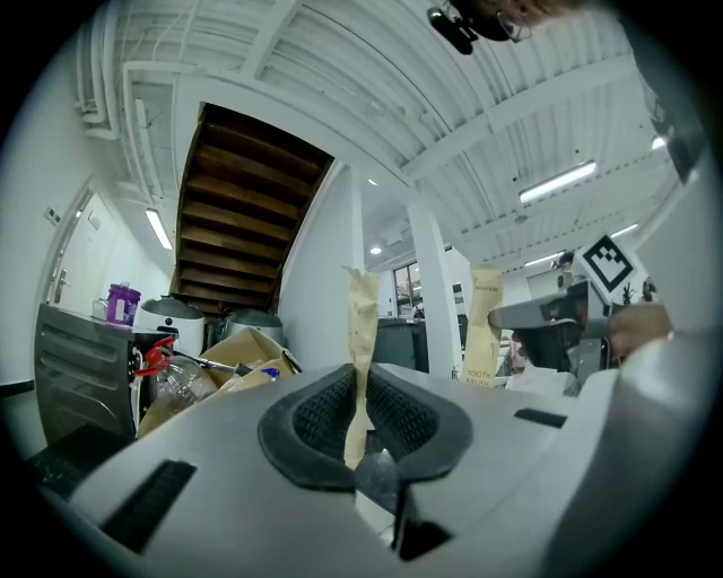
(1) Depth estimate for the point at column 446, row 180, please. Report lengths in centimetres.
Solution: About 181.0 cm from the camera.
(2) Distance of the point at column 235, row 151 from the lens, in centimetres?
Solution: It's roughly 105.5 cm from the lens.
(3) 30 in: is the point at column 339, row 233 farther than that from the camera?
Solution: yes
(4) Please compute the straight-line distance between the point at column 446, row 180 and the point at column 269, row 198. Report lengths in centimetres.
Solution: Estimated: 207.5 cm.
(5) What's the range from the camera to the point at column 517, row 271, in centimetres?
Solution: It's roughly 422.7 cm from the lens.
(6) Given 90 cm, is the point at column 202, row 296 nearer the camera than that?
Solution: no
